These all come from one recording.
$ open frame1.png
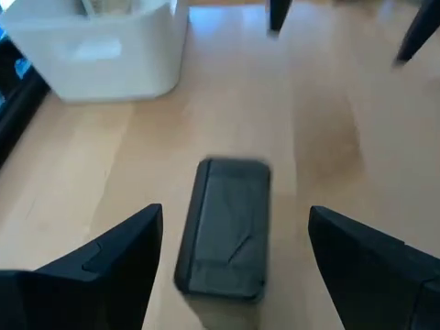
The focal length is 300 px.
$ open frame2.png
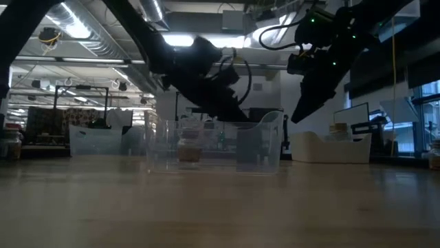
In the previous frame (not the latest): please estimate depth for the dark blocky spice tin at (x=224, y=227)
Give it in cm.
11.2 centimetres.
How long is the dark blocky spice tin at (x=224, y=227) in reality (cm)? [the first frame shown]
5.6 centimetres.
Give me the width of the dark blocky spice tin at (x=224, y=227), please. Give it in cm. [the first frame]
3.1 centimetres.
